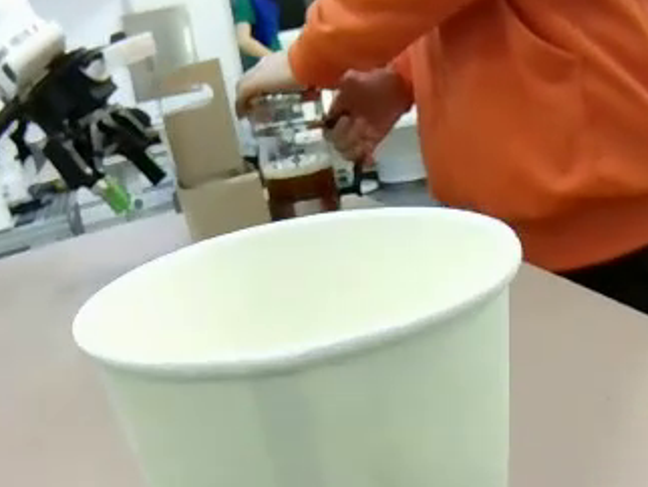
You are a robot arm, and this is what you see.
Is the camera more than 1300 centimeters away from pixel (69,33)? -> No.
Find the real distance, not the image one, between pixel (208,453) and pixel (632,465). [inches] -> Straight line: 10.9 inches.
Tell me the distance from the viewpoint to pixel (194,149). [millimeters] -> I'd say 852 millimeters.
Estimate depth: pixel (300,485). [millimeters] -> Approximately 110 millimeters.
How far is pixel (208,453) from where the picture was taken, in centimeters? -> 11.1 centimeters, roughly.
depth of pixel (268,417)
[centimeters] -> Roughly 10.6 centimeters.
